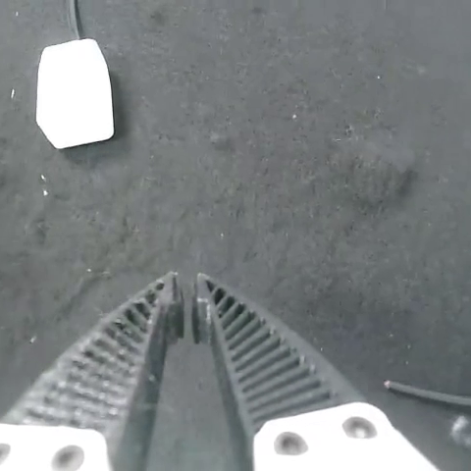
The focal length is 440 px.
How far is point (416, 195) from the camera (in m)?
0.19
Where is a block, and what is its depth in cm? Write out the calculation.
Pixel: (74, 94)
Endpoints: (37, 76), (108, 72)
Size in the image = √((108 − 37)² + (76 − 72)²) = 71 px
True size ≈ 3.2 cm
Distance from the camera = focal length × true size ÷ size in the image = 440 × 3.2 ÷ 71 = 19.8 cm
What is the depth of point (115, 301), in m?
0.18
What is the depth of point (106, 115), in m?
0.20
